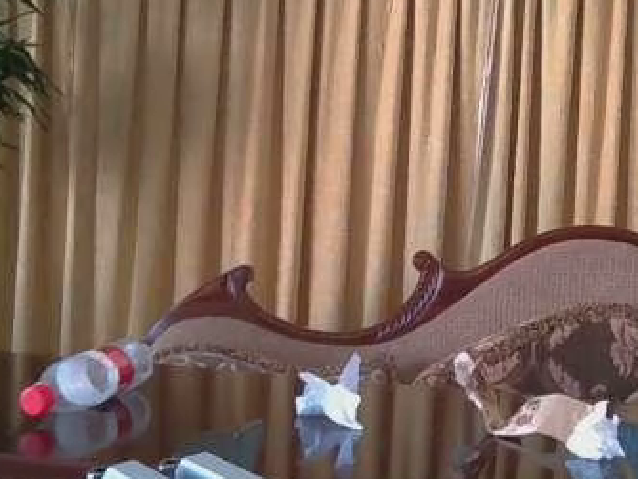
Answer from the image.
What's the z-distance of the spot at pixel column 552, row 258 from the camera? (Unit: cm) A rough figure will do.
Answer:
214 centimetres
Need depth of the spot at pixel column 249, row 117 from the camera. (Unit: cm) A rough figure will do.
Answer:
290 centimetres
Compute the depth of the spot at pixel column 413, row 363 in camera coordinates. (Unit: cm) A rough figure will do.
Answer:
214 centimetres
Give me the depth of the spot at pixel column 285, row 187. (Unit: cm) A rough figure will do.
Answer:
287 centimetres
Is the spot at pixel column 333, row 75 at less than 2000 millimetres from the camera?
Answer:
no
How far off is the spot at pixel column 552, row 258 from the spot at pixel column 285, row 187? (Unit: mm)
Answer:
1120 millimetres
